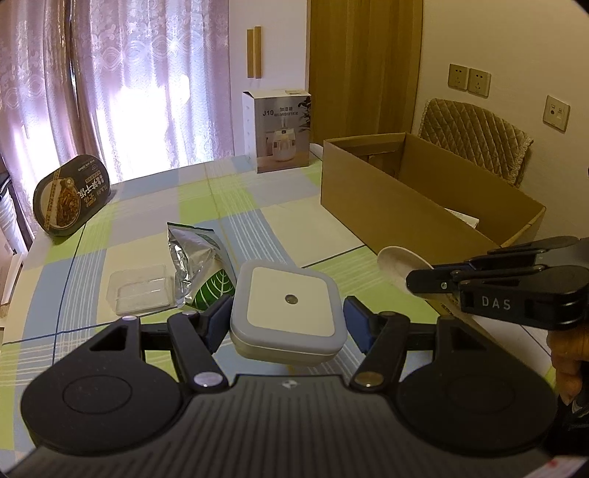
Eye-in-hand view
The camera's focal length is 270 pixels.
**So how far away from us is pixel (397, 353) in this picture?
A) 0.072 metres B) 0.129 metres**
A) 0.072 metres

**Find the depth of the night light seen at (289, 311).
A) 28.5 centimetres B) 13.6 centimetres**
B) 13.6 centimetres

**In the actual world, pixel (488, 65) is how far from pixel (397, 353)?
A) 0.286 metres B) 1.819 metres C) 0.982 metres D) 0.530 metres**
C) 0.982 metres

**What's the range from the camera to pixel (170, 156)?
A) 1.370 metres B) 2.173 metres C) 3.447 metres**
A) 1.370 metres

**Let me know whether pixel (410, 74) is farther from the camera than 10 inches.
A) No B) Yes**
B) Yes

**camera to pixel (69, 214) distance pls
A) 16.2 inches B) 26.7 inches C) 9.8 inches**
A) 16.2 inches

